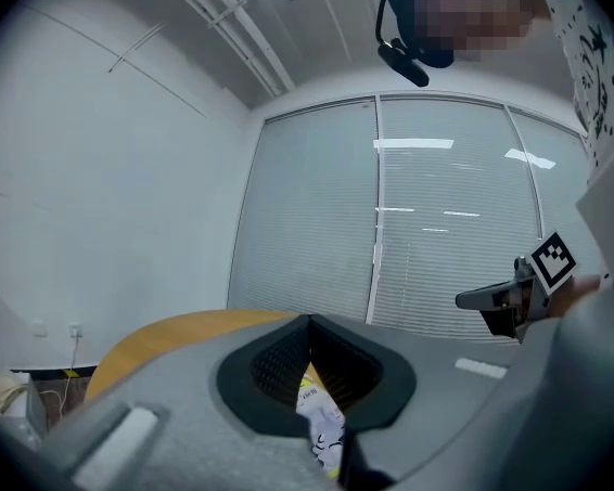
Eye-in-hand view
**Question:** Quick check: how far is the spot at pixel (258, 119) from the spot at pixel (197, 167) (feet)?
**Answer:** 2.9 ft

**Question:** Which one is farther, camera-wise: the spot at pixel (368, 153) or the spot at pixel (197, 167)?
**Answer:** the spot at pixel (197, 167)

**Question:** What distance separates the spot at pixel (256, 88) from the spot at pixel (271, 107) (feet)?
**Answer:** 2.0 ft

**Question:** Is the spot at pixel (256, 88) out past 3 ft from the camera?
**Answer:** yes

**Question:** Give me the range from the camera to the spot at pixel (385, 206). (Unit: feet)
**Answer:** 2.9 ft

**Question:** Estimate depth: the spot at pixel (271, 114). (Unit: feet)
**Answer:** 4.6 ft

